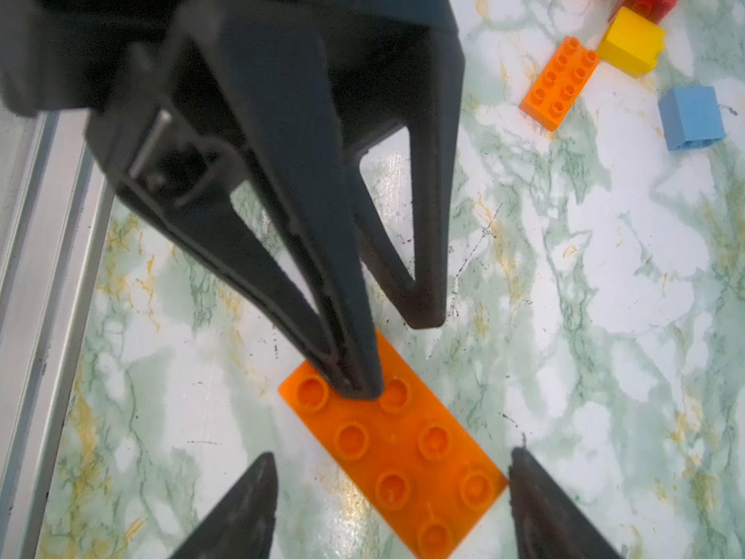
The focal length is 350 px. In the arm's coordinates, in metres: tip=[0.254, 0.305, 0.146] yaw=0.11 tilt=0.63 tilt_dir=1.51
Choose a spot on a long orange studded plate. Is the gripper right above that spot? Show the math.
Long orange studded plate: at (432, 442)
Spot straight below the gripper: (402, 474)
Gap right in the picture ≈ 0.008 m
Gap up in the picture ≈ 0.008 m
Picture right, in the arm's axes = (cos(yaw), sin(yaw)) = (cos(0.11), sin(0.11)) = (0.994, 0.110)
Picture up, in the arm's axes = (-sin(yaw), cos(yaw)) = (-0.110, 0.994)
Move = gap right · picture right + gap up · picture up = 0.008 · (0.994, 0.110) + 0.008 · (-0.110, 0.994) = (0.007, 0.009) m
Goal = tip + move = (0.254, 0.305) + (0.007, 0.009) = (0.261, 0.314) m
Length of the move = √(0.007² + 0.009²) = 0.011 m
Lined up (within 0.02 m)? 0.011 < 0.02, so yes
